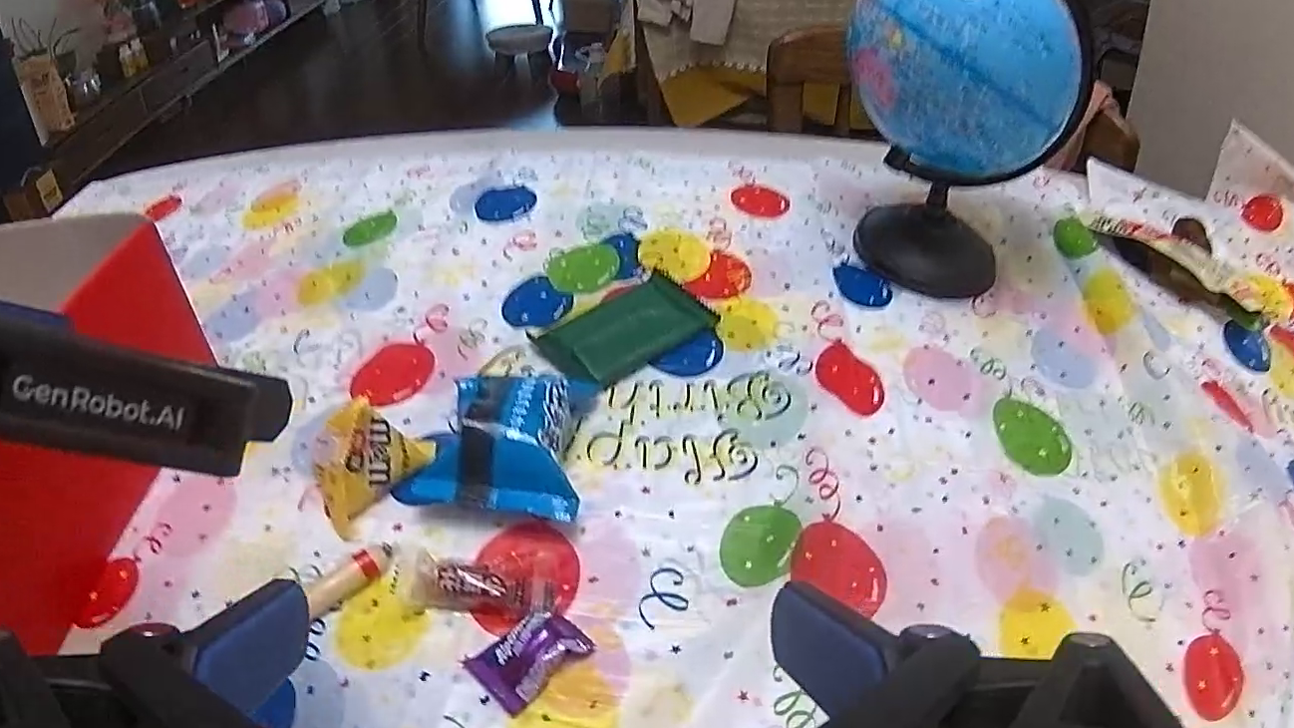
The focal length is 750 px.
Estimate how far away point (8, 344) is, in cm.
10.2
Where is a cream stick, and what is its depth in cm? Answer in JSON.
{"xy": [351, 578], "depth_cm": 28.9}
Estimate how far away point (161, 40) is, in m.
2.593
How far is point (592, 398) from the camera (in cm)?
35.8
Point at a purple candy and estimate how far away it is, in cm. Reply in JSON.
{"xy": [526, 656], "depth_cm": 25.8}
